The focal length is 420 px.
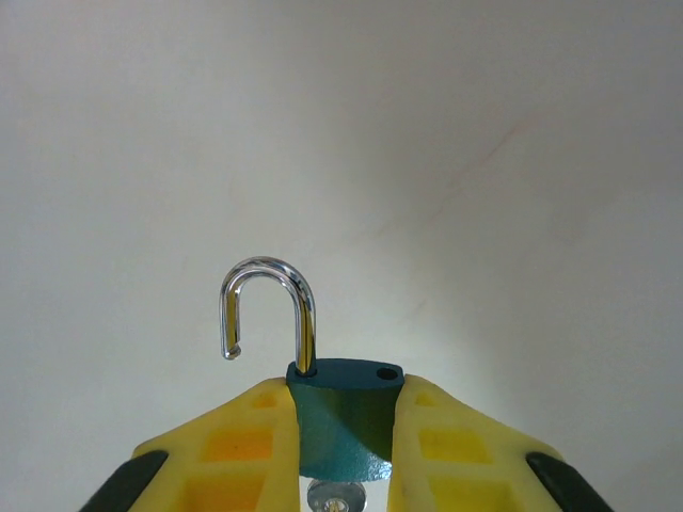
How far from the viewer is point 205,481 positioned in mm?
59

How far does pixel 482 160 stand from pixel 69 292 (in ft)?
0.620

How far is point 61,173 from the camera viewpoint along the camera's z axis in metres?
0.178

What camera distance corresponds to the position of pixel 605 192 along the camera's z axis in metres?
0.144

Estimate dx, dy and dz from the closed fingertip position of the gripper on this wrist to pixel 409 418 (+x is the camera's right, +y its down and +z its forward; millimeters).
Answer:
(11, -5, -19)

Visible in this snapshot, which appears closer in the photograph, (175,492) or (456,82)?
(175,492)

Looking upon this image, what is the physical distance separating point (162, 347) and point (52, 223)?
7.4 centimetres

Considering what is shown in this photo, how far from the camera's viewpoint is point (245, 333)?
183 mm

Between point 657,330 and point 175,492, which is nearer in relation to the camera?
point 175,492

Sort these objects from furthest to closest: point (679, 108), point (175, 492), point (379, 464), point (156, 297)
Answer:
1. point (156, 297)
2. point (679, 108)
3. point (379, 464)
4. point (175, 492)

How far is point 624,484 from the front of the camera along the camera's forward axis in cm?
17.1

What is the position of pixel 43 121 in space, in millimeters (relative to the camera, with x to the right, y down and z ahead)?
(-124, -56, 173)

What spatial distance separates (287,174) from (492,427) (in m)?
0.118

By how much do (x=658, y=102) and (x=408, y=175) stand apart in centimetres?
8.3

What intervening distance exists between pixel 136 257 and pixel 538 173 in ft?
0.542

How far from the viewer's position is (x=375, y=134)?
0.152m

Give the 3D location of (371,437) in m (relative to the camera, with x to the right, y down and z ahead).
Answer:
(0.007, 0.038, 0.086)

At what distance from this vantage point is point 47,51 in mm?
165

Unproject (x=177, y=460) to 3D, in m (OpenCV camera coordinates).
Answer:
(-0.024, 0.030, 0.061)

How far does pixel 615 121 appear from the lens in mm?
137

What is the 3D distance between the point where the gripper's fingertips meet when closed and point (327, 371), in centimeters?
0.9

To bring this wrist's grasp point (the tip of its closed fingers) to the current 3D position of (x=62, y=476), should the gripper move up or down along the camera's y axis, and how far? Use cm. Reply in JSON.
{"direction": "down", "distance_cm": 8.7}

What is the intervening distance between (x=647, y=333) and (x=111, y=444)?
0.817 ft

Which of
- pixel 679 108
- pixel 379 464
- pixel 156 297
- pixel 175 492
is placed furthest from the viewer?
pixel 156 297

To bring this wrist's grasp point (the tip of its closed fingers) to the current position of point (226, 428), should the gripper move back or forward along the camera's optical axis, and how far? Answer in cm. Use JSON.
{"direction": "back", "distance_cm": 2.2}

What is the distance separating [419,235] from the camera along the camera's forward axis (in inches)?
6.25
